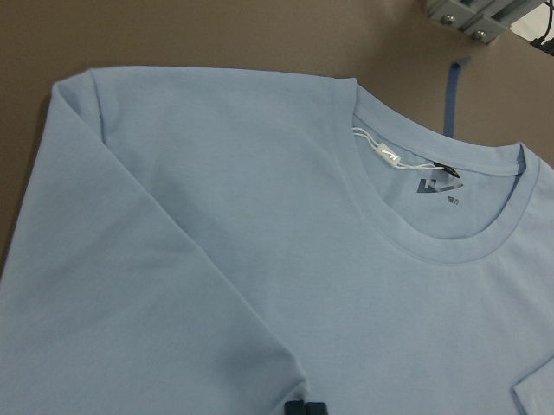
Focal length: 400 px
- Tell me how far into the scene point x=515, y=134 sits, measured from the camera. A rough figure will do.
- Approximately 13 in
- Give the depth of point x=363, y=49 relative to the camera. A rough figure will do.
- Approximately 11 in
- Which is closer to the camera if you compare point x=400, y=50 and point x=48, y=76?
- Point x=48, y=76
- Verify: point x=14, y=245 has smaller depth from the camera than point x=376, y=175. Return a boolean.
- True
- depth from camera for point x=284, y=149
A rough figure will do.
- Approximately 10 in
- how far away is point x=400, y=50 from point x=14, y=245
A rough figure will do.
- Approximately 11 in
